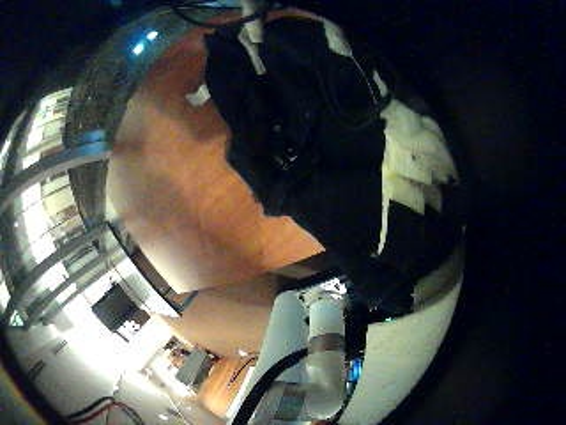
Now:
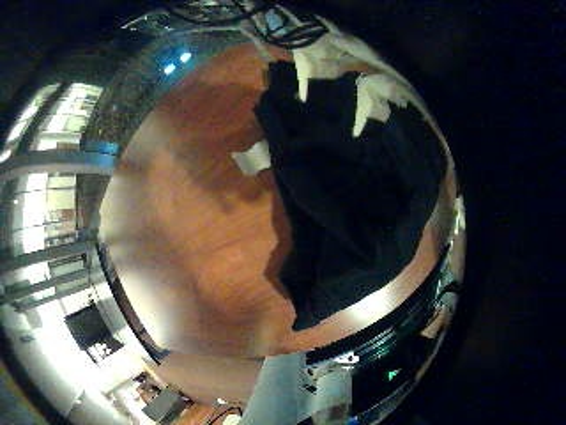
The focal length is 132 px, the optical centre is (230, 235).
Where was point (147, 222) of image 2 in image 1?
[152, 186]
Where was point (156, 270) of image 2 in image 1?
[166, 222]
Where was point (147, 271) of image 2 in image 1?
[160, 226]
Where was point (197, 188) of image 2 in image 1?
[184, 150]
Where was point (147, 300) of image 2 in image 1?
[164, 252]
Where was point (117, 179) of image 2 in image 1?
[116, 159]
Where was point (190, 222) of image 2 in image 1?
[184, 176]
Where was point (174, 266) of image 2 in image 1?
[179, 214]
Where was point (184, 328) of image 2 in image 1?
[196, 265]
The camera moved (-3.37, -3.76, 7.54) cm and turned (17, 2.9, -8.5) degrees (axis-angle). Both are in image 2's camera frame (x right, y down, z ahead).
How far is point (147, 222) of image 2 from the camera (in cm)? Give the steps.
Match in image 1: (152, 186)
Lens distortion: too large to triangulate
Depth ~ 25.2 cm
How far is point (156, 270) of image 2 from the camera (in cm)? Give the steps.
Match in image 1: (166, 222)
Lens distortion: too large to triangulate
Depth ~ 26.2 cm
